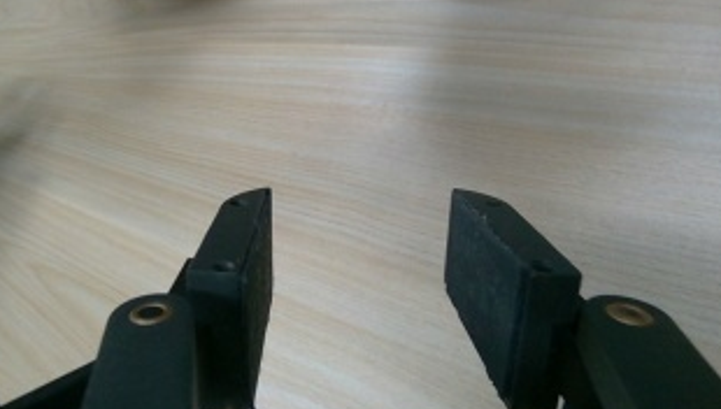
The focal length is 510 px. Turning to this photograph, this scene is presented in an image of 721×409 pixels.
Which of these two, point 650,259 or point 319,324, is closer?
point 650,259

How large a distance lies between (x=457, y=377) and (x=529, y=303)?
88mm

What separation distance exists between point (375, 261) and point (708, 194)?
97 mm

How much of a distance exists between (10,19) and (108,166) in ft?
0.796

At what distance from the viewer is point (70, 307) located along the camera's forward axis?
0.244 meters

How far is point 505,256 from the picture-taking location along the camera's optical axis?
8.0cm

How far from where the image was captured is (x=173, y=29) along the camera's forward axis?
0.282 metres

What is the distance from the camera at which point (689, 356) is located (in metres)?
0.065

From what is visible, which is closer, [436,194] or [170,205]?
[436,194]

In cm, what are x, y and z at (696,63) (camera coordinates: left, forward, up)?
(-9.6, 15.2, 4.0)

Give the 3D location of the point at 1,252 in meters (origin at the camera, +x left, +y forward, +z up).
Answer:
(0.219, 0.289, -0.029)

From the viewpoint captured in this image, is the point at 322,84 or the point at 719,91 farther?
the point at 322,84

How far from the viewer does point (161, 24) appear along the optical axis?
0.948 feet

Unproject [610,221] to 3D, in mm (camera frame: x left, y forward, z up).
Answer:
(-71, 150, -5)

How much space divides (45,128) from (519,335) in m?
0.337

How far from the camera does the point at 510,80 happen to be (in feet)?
0.581

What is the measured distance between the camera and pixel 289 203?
8.01 inches

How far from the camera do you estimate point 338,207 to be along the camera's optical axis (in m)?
0.192

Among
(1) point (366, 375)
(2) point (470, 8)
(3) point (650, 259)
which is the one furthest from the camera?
(2) point (470, 8)

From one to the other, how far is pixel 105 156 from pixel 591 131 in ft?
0.793

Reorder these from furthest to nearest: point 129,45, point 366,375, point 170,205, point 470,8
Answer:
point 129,45 → point 170,205 → point 470,8 → point 366,375

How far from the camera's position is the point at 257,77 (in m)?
0.236

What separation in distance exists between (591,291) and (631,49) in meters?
0.076
